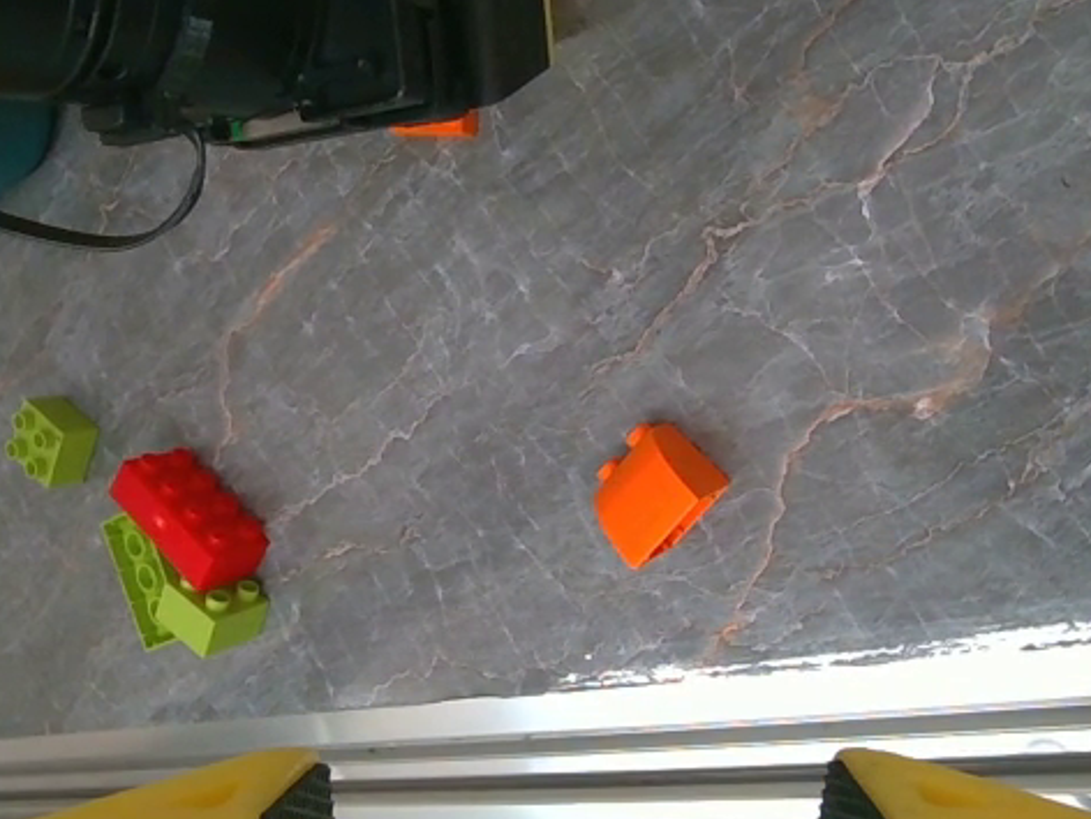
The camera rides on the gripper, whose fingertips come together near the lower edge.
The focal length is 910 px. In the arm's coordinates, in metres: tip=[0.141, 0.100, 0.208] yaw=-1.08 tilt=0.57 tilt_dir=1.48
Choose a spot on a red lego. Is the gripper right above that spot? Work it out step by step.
Red lego: at (209, 537)
Where the gripper would land: (894, 477)
Offset right in the image ≈ -0.258 m
Offset up in the image ≈ -0.040 m
Image right, in the arm's axes = (cos(yaw), sin(yaw)) = (cos(-1.08), sin(-1.08)) = (0.471, -0.882)
Image up, in the arm's axes = (-sin(yaw), cos(yaw)) = (0.882, 0.471)
Move = offset right · image right + offset up · image up = -0.258 · (0.471, -0.882) + (-0.040) · (0.882, 0.471) = (-0.157, 0.209) m
Goal = tip + move = (0.141, 0.100) + (-0.157, 0.209) = (-0.016, 0.309) m
Length of the move = √((-0.157)² + 0.209²) = 0.261 m
Lined up (within 0.02 m)? 0.261 ≥ 0.02, so no
